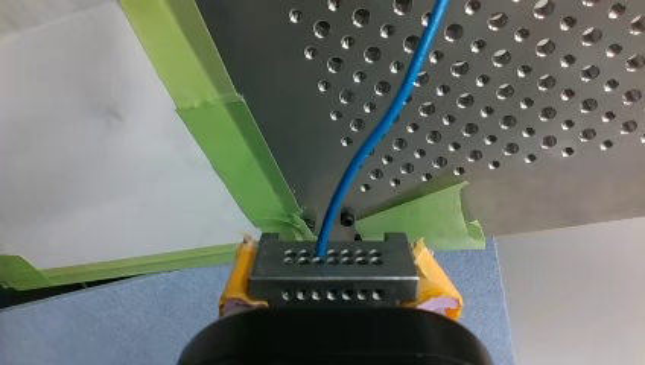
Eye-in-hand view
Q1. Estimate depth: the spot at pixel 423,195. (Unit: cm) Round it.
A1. 30

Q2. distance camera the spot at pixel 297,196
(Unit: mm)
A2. 321

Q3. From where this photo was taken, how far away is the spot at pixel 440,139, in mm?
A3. 270

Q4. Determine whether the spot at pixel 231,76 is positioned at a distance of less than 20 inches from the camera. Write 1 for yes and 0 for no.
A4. 1

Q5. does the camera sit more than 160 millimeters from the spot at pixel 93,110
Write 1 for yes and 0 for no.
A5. 1

